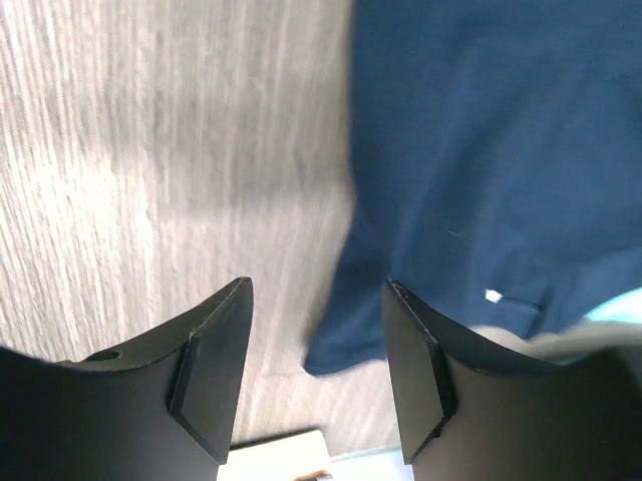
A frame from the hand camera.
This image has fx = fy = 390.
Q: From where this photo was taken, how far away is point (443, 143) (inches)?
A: Close to 7.3 inches.
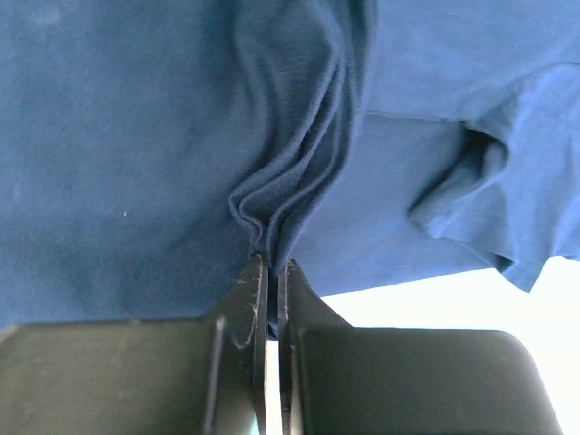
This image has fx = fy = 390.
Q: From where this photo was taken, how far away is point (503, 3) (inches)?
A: Close to 7.8 inches.
